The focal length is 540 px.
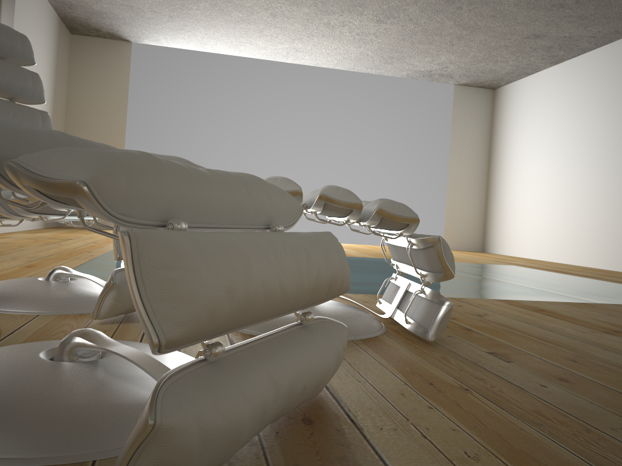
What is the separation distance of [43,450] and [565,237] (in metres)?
6.57

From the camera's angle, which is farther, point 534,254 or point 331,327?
point 534,254

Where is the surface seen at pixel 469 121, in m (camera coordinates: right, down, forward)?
(2.37, -1.42, 8.02)

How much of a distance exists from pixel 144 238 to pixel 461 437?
59 cm

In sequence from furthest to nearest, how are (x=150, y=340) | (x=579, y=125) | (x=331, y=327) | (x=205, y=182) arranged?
(x=579, y=125), (x=331, y=327), (x=205, y=182), (x=150, y=340)

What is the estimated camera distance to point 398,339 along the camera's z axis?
1.52 metres

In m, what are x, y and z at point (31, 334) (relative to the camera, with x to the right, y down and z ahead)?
(-0.67, 0.28, 1.29)

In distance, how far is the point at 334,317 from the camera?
5.04 feet

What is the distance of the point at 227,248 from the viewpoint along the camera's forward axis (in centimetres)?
62

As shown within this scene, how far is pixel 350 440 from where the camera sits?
2.62ft

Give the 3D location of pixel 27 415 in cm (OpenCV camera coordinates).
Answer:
(-37, 26, 71)

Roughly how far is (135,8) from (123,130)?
1711mm

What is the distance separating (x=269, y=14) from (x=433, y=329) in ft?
16.2

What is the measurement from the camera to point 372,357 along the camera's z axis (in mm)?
1293

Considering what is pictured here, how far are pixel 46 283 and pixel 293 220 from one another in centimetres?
106

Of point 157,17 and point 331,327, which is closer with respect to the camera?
point 331,327

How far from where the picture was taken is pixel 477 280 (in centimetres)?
349

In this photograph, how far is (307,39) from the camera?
6.41m

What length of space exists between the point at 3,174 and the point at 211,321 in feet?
1.03

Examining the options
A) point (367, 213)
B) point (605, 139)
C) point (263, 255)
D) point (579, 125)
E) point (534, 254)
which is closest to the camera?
point (263, 255)

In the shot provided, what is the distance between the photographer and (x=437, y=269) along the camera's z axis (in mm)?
1486

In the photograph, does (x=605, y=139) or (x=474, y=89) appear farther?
(x=474, y=89)

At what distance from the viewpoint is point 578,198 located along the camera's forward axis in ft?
20.2
